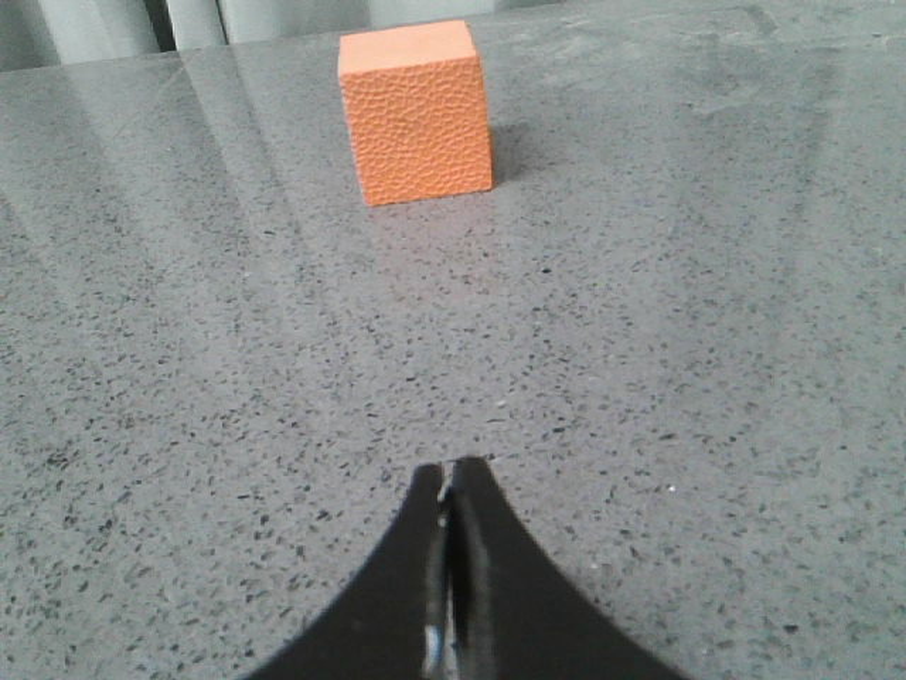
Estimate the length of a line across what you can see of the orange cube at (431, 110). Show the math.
Physical span ~ 5.9 cm
Opposite edges: (347, 122), (485, 103)
Span in pixels = sqrt((485 - 347)**2 + (122 - 103)**2) = 139 px
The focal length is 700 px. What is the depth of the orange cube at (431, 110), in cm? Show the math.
Distance = focal length * physical span / span in pixels = 700 * 5.9 / 139 = 29.7 cm
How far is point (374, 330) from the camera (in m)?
0.240
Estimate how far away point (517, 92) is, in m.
0.425
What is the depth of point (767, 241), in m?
0.258
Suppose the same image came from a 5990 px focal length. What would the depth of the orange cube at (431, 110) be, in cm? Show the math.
Distance = focal length * physical span / span in pixels = 5990 * 5.9 / 139 = 254.3 cm
